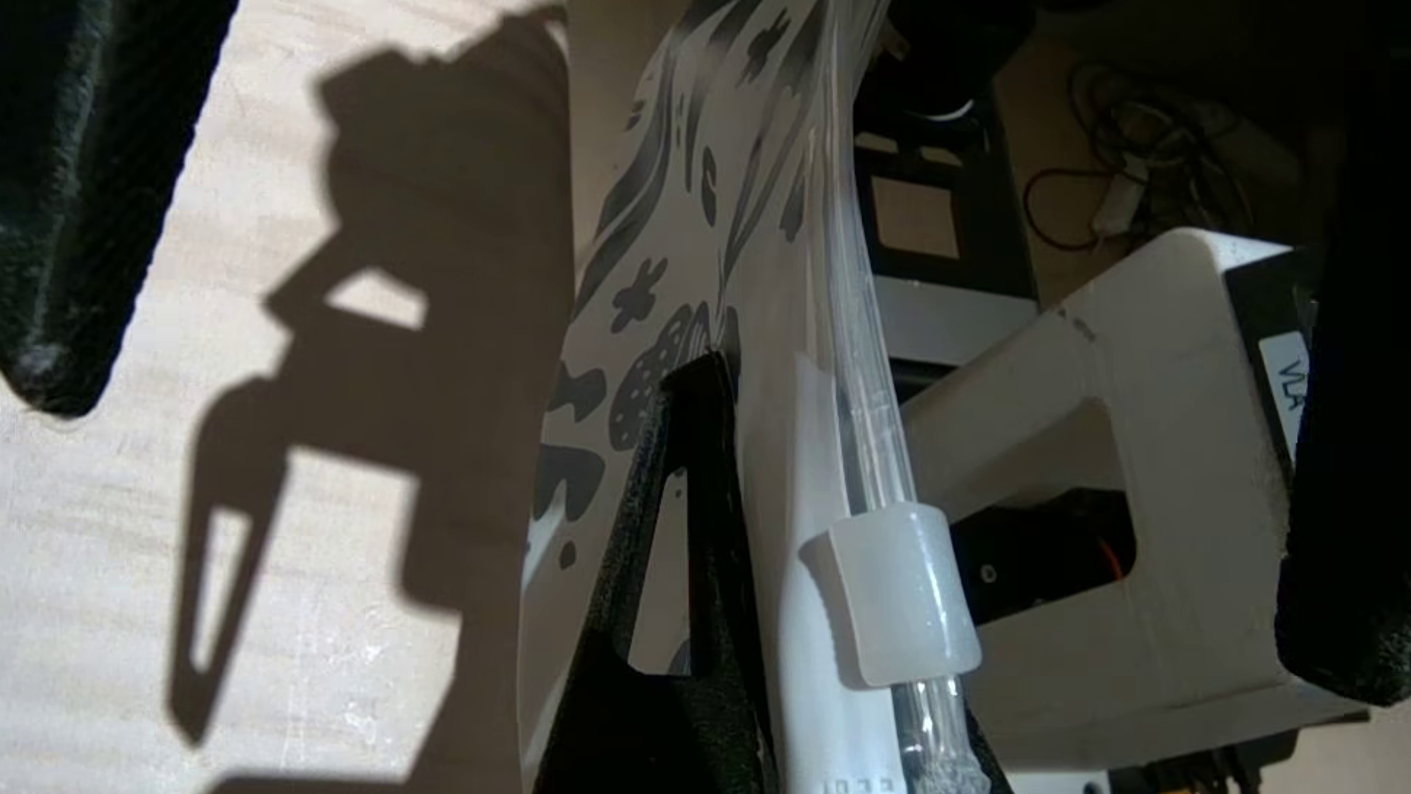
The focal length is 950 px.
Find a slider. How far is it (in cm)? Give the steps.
Position in the image: (893, 589)
Endpoints: (866, 513), (911, 682)
Span in the image = sqrt((911 - 866)^2 + (682 - 513)^2) = 175 px
Physical span: about 1.2 cm
Depth = focal length * physical span / span in the image = 950 * 1.2 / 175 = 6.5 cm
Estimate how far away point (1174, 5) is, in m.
1.550
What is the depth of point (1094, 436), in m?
0.335
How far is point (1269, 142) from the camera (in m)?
1.688
